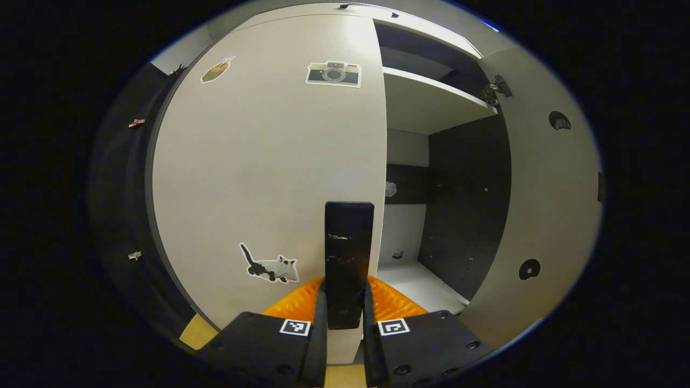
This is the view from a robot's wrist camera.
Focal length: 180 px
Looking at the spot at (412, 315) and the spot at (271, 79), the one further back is the spot at (271, 79).
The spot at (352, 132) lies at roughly 12.7 cm from the camera.
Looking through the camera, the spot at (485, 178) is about 24.0 cm away.
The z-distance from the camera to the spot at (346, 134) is 12.7 cm.
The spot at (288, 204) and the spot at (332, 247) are 5.3 cm apart.
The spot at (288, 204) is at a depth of 12.7 cm.
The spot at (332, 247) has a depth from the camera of 10.0 cm.
